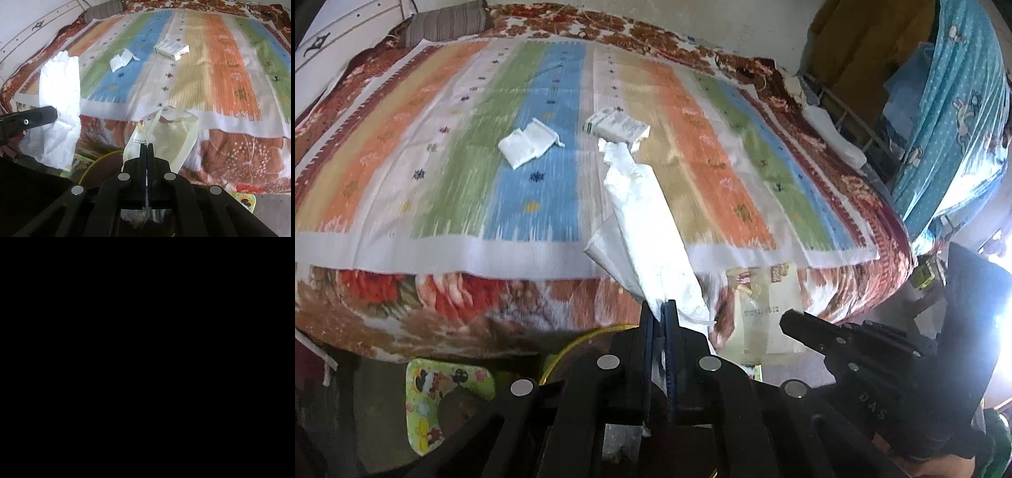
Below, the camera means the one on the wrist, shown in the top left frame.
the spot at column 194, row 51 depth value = 0.442 m
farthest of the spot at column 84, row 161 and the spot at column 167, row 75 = The spot at column 84, row 161
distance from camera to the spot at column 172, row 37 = 0.529 m
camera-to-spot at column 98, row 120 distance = 0.347 m
